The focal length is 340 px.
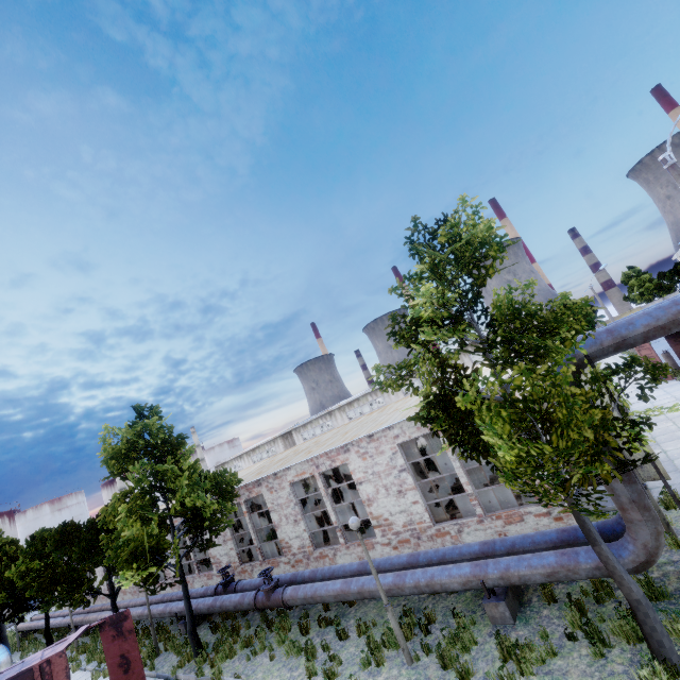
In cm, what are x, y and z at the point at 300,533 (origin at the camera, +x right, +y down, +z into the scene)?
(-187, 912, 1599)

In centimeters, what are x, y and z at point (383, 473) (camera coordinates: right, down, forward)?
(171, 529, 1348)

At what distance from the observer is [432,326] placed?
7004mm

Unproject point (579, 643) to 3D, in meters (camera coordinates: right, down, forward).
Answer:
(4.78, 6.05, 6.78)

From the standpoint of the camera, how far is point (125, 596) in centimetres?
2598

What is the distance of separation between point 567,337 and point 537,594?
23.4 ft

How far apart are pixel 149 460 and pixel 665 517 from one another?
17244mm

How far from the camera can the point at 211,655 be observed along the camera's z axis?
1277 centimetres

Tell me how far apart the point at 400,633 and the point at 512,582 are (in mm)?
2979

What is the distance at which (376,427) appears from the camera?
14.0 metres

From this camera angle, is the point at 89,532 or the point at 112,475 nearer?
the point at 112,475

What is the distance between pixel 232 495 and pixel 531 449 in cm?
1364

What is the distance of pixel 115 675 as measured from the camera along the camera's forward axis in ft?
36.6

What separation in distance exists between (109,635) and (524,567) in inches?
523

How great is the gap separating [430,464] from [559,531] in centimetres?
1548

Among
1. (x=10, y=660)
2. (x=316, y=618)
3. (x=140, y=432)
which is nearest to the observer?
(x=316, y=618)

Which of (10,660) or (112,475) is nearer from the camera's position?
(112,475)

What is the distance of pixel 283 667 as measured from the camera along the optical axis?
1014 cm

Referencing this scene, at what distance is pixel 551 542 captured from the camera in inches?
329

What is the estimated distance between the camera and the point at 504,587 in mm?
8109

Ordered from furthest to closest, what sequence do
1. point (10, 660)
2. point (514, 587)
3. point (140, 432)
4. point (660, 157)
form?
1. point (10, 660)
2. point (140, 432)
3. point (660, 157)
4. point (514, 587)

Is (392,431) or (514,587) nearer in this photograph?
(514,587)

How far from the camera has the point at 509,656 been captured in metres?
7.08
